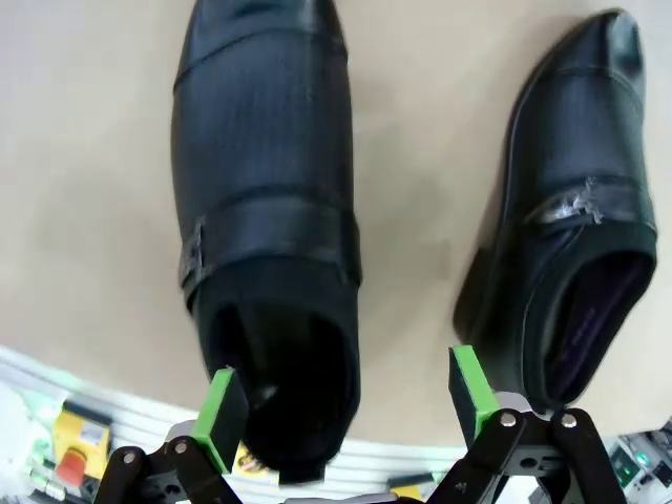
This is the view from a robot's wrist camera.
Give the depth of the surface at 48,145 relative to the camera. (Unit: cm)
18.1 cm

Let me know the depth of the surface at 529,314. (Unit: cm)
18.3 cm

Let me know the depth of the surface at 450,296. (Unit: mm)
258 mm

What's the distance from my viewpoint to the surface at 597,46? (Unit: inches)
6.8 in

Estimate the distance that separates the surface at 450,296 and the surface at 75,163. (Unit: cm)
26.3 cm

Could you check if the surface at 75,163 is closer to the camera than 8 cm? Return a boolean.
False

